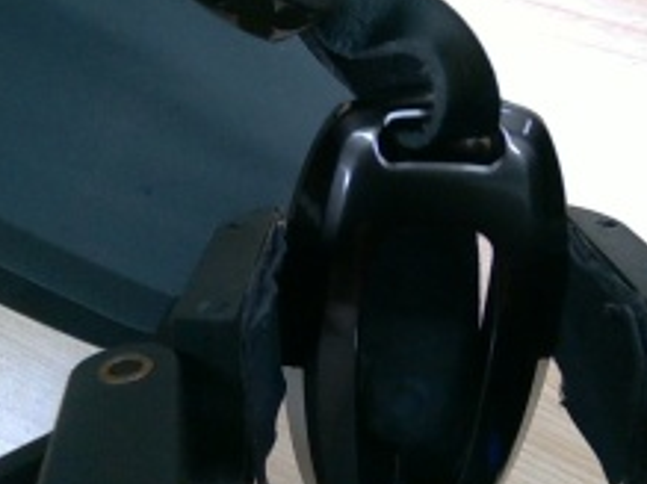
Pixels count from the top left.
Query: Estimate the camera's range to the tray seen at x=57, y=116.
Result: 24.3 centimetres
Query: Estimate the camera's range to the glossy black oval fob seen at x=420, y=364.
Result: 9.2 centimetres
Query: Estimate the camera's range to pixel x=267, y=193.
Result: 23.8 centimetres
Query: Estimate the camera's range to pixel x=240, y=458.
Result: 7.7 centimetres
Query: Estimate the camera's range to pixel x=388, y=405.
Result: 9.4 centimetres
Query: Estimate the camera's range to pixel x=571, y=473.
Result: 23.5 centimetres
